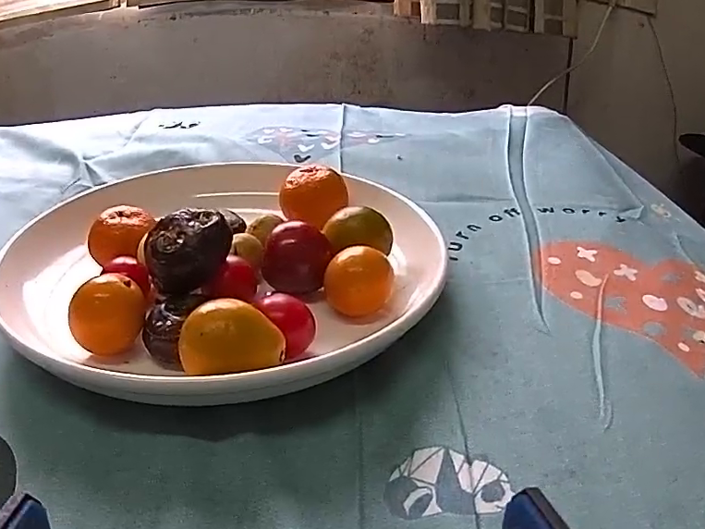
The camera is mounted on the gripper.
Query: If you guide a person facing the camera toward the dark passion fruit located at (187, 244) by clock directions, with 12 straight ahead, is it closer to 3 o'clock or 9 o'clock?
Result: 3 o'clock
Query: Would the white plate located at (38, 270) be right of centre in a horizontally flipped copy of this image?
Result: Yes
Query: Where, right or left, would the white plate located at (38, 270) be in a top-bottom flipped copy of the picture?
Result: Left
